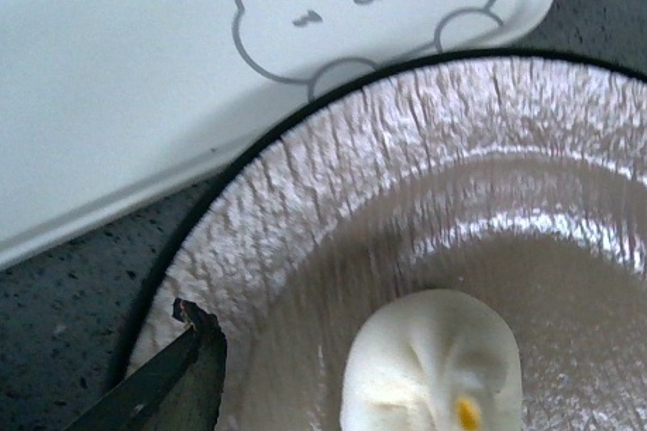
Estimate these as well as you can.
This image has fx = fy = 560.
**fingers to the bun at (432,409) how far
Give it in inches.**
~1.6 in

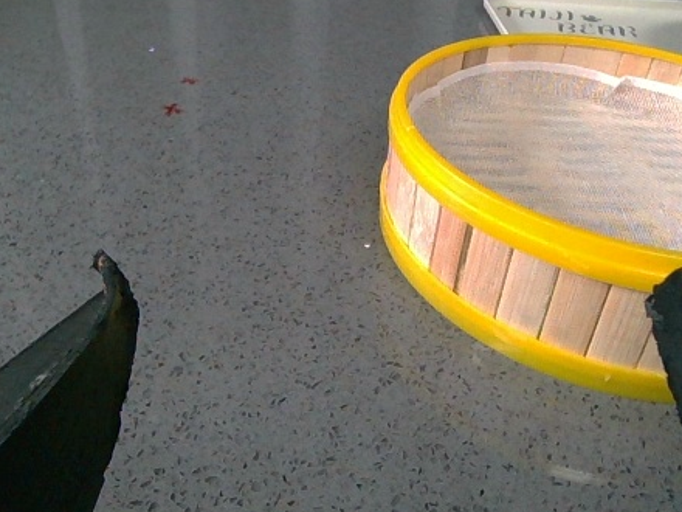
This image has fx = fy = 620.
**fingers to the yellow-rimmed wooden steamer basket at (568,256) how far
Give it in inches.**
~5.4 in

